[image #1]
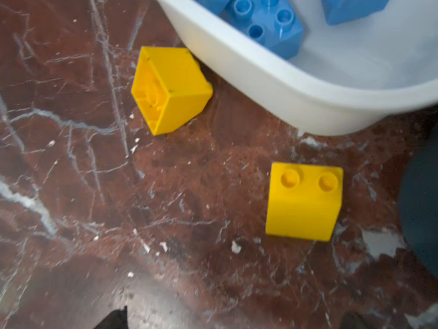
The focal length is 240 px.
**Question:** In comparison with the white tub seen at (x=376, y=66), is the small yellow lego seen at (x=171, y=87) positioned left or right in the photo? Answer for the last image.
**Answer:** Left.

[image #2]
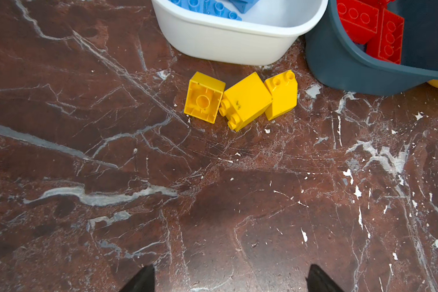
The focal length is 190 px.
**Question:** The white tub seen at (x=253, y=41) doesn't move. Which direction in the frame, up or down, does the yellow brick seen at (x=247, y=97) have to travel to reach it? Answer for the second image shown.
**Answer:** Up.

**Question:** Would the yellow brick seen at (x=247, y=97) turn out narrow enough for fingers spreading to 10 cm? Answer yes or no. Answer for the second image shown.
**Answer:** Yes.

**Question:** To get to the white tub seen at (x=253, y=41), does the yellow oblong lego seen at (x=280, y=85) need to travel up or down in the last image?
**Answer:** Up.

